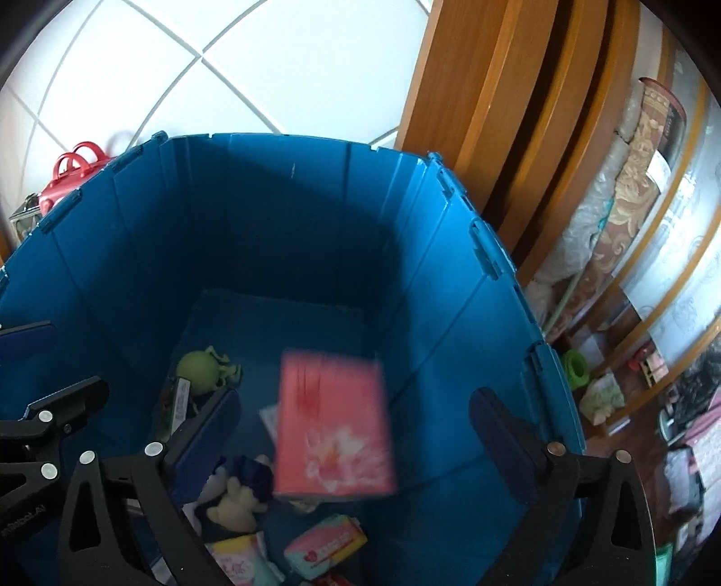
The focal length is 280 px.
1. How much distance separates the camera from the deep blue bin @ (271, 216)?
34.4cm
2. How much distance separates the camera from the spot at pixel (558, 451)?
6.0cm
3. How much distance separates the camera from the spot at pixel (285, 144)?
27.3cm
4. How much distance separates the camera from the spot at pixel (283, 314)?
43.9cm
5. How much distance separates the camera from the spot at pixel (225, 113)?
43.4cm
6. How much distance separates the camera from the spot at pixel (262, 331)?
41.4cm
